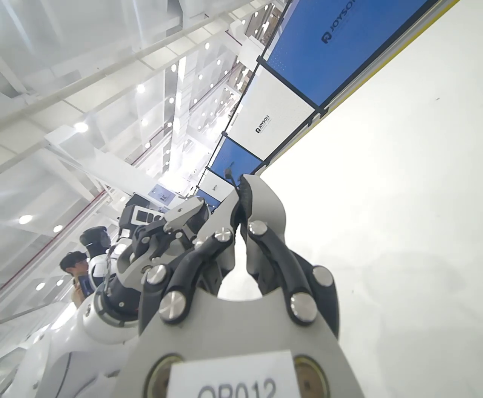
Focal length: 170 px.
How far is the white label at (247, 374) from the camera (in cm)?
4.4
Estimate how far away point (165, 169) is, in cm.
564.9
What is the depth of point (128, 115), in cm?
406.0
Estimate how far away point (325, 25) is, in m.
1.53
